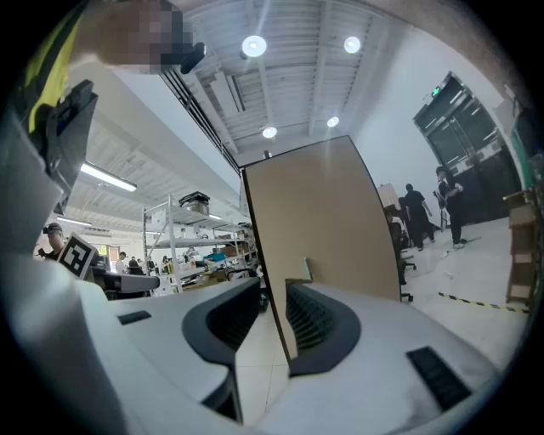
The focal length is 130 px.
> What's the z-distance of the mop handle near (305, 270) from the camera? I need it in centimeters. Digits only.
78.3
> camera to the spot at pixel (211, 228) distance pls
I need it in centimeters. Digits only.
293.7
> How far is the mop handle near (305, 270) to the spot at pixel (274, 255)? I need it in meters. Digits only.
0.225
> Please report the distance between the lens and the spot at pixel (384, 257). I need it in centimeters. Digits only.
67.5
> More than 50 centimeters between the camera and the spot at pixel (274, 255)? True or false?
true
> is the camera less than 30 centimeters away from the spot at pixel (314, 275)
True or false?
false
